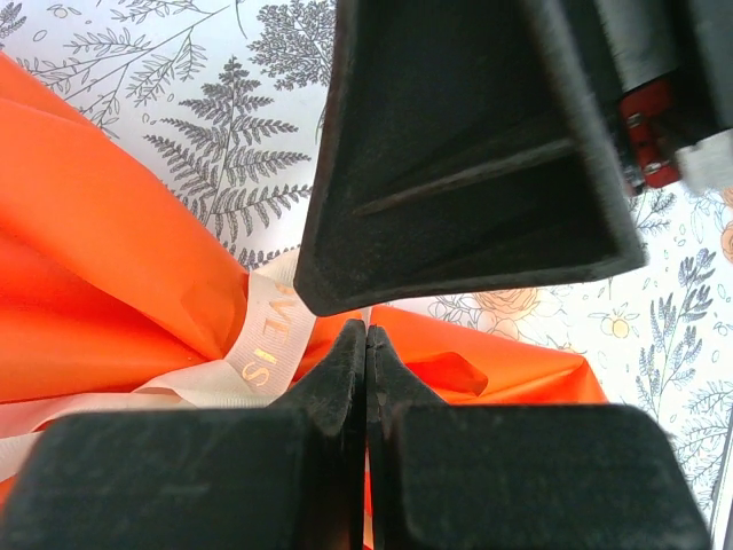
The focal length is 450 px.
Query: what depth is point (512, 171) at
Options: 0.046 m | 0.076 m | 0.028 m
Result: 0.076 m
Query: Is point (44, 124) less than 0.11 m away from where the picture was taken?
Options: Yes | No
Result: No
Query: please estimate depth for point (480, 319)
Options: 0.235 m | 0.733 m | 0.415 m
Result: 0.235 m
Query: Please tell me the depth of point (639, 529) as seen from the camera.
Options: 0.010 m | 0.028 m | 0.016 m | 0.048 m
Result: 0.028 m
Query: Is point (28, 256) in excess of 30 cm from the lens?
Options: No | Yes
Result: No
